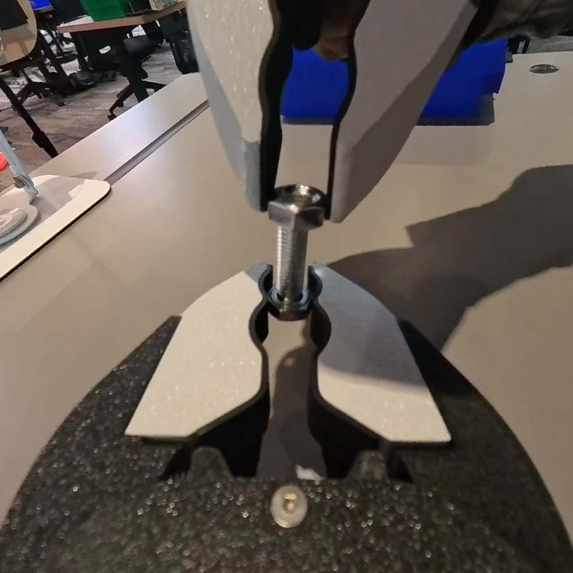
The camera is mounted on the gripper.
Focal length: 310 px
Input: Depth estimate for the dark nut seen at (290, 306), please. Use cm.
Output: It's about 11.2cm away.
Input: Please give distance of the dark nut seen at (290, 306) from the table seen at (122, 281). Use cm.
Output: About 23.5cm apart.
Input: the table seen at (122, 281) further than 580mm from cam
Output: no
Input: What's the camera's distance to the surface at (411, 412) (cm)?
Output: Its depth is about 6.8cm.
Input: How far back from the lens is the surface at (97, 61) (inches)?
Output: About 100.3in from the camera.
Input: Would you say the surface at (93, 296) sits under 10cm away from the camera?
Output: no
